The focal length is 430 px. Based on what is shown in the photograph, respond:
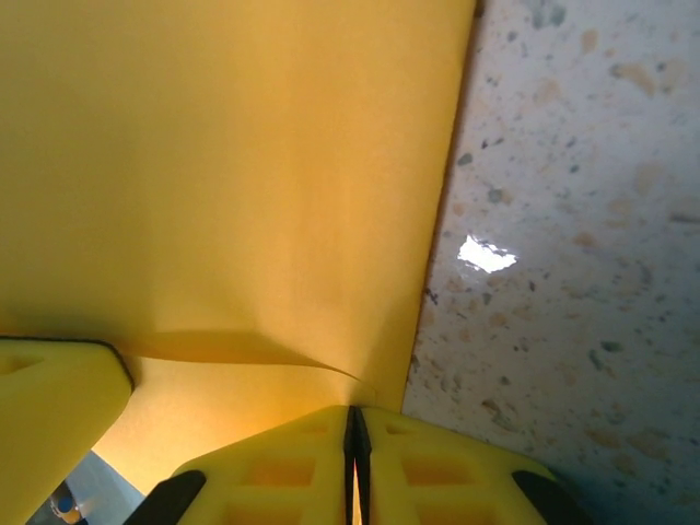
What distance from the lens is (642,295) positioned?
0.049 m

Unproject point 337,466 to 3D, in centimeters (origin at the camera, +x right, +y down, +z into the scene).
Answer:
(-0.2, 3.0, 6.3)

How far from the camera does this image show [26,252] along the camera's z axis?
92mm

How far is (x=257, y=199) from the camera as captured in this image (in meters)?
0.078

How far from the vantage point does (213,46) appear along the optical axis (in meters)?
0.070

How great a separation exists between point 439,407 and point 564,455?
21 mm

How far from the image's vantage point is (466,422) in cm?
7.4

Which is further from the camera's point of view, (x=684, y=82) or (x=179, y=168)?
(x=179, y=168)

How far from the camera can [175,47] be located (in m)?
0.073

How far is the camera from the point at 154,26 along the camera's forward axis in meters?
0.073

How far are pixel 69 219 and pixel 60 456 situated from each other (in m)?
0.047

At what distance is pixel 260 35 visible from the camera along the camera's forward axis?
0.215 ft

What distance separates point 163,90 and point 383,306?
0.182ft

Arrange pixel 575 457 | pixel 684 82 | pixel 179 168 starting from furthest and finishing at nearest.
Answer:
1. pixel 179 168
2. pixel 575 457
3. pixel 684 82

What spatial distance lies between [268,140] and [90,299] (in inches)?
2.13

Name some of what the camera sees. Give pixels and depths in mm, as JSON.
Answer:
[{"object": "paper", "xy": [241, 165], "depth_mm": 77}]

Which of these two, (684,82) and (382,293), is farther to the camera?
(382,293)

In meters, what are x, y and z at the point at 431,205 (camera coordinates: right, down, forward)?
(0.012, -0.009, 0.063)
